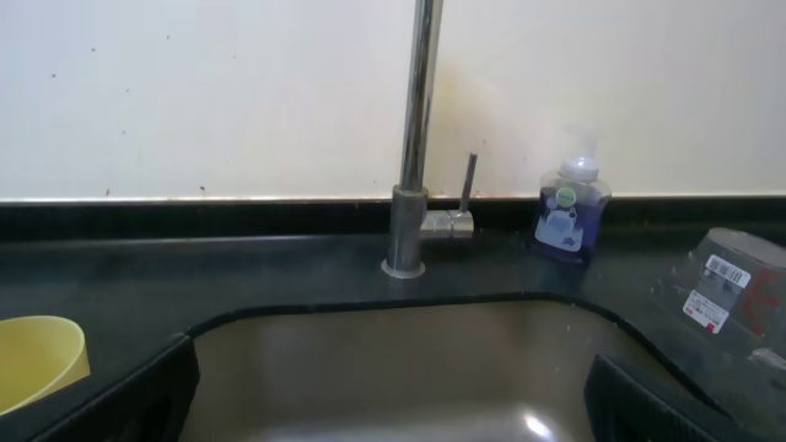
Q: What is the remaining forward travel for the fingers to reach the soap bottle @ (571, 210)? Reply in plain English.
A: Roughly 35.8 cm ahead of the tips.
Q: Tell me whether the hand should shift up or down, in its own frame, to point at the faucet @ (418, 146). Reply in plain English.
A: Shift down.
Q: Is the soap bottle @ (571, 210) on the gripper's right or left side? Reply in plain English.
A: It's right for the soap bottle @ (571, 210).
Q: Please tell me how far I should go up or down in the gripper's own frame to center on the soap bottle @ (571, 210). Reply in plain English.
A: The gripper should go 13.7 cm down.
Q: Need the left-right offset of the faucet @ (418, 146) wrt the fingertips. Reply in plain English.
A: Just about 2.0 cm to the right.
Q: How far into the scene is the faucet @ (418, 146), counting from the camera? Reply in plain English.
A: The faucet @ (418, 146) sits about 40.0 cm away.
